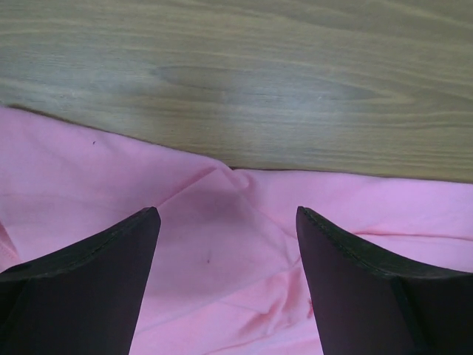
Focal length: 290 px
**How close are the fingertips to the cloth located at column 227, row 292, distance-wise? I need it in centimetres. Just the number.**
7.3

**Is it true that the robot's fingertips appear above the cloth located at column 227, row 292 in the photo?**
yes

